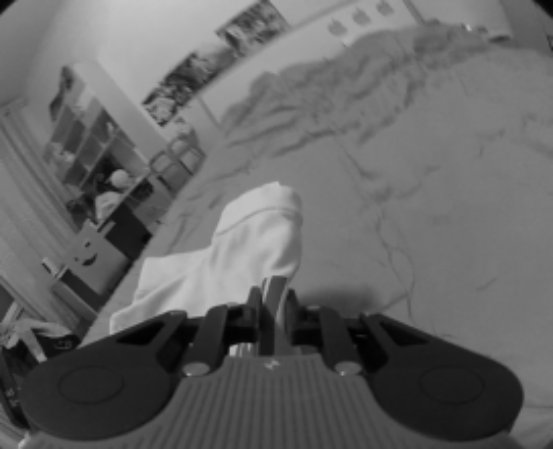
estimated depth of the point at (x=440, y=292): 0.19 m
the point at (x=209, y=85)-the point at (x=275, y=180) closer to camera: the point at (x=275, y=180)
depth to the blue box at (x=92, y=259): 1.54 m
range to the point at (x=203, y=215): 0.79 m
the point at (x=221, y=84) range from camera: 1.50 m
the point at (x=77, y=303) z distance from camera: 1.72 m
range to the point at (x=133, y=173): 2.00 m
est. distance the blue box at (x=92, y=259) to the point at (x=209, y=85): 1.48 m
